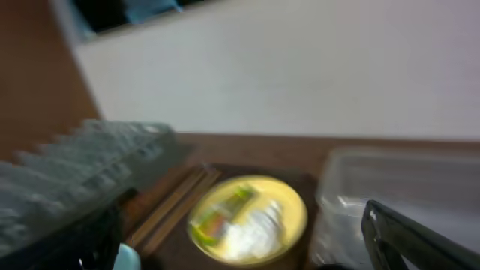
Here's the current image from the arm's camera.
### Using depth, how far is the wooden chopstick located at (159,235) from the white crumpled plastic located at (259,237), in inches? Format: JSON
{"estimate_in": 6.8}

